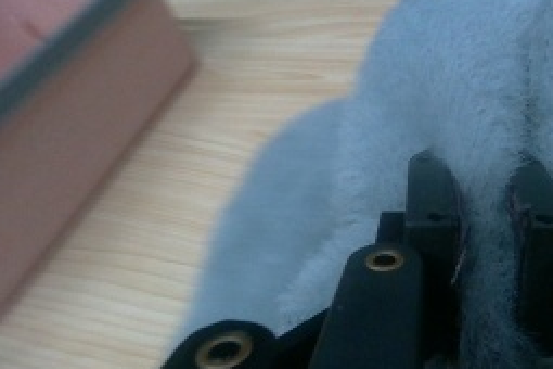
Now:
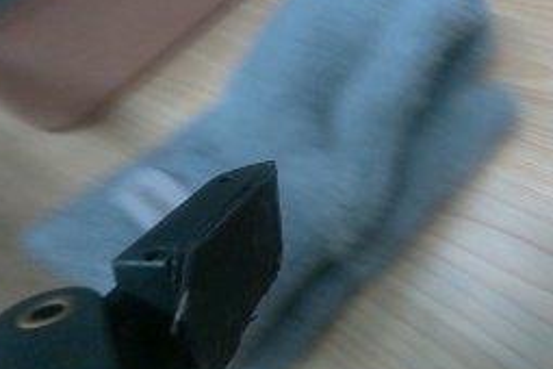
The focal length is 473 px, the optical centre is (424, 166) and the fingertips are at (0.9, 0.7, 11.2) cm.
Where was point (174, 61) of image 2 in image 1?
[79, 228]
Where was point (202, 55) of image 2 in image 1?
[110, 214]
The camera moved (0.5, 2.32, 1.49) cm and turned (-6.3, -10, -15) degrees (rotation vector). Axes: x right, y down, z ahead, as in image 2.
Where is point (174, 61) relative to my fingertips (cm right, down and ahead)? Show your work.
Same point in image 1: (79, 228)
Lens distortion: small
Without the rotation = (79, 228) rotated by (6.3, 10, 15) degrees = (194, 100)
Parallax in y = 100 - 61 = 39 px
Pixels from centre = 100 - 166 = -66 px
Depth = (focal length * move down - pixels from centre * move ahead) / parallax = (473 * 2.32 - (-66) * 1.49) / 39 = (1097.36 - (-98.34)) / 39 = 1195.7 / 39 = 30.7 cm
Right of the camera = (x - centre x) * depth / focal length = (174 - 424) * 30.7 / 473 = -16.2 cm
Down from the camera = (y - centre y) * depth / focal length = (61 - 166) * 30.7 / 473 = -6.8 cm
Offset = (right, down, depth) - fingertips = (-16.2, -6.8, 30.7) - (0.9, 0.7, 11.2) = (-17.1, -7.5, 19.5) cm
Between the fingers? no
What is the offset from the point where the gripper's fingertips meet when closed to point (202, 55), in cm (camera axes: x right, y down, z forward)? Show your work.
Same point in image 1: (110, 214)
Lens distortion: small
Without the rotation = (110, 214) rotated by (6.3, 10, 15) degrees = (221, 95)
Parallax in y = 95 - 55 = 40 px
Pixels from centre = 95 - 166 = -71 px
Depth = (focal length * move down - pixels from centre * move ahead) / parallax = (473 * 2.32 - (-71) * 1.49) / 40 = (1097.36 - (-105.79)) / 40 = 1203.15 / 40 = 30.1 cm
Right of the camera = (x - centre x) * depth / focal length = (202 - 424) * 30.1 / 473 = -14.1 cm
Down from the camera = (y - centre y) * depth / focal length = (55 - 166) * 30.1 / 473 = -7.1 cm
Offset = (right, down, depth) - fingertips = (-14.1, -7.1, 30.1) - (0.9, 0.7, 11.2) = (-15.0, -7.8, 18.9) cm
Between the fingers? no
